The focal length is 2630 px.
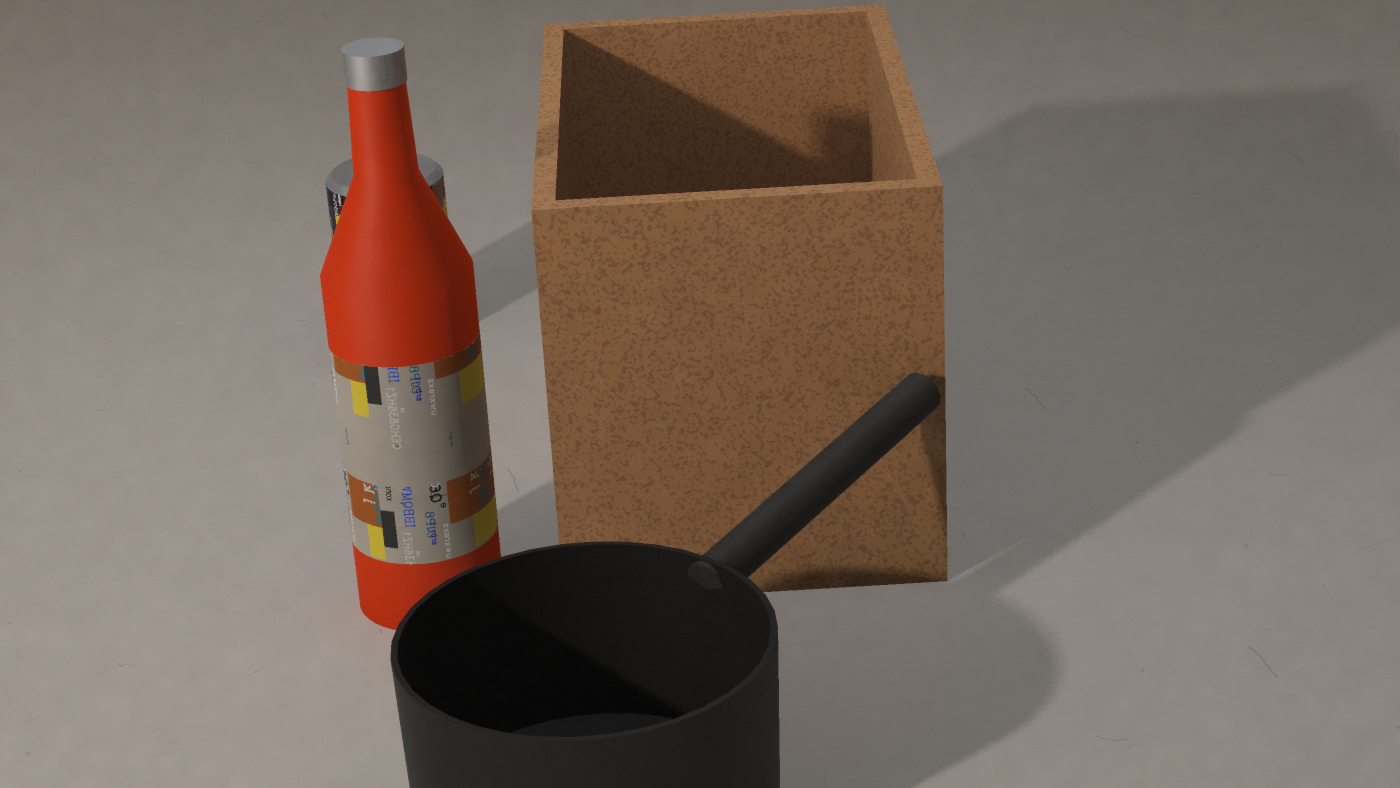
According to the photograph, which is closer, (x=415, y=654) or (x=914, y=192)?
(x=415, y=654)

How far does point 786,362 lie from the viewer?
1.314 metres

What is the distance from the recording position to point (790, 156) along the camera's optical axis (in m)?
1.574

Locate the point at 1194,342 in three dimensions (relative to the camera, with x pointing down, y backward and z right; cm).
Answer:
(-3.2, -162.2, 30.5)

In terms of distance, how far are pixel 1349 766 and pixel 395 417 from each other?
0.484m

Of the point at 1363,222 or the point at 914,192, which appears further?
the point at 1363,222

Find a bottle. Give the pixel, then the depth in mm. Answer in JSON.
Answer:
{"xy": [404, 358], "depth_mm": 1285}

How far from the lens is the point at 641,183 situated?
1.579 meters

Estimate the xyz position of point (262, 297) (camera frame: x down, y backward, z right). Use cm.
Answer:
(-6.5, -176.2, -29.3)

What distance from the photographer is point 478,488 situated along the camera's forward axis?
1.335m

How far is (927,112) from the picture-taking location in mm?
2027

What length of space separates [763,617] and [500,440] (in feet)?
1.337

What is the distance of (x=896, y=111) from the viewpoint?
137.8cm

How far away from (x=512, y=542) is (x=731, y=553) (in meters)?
0.249

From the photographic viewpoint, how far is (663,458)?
4.380ft

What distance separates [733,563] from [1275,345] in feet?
1.755

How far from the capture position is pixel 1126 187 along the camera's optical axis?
6.114ft

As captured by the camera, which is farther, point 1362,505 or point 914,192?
point 1362,505
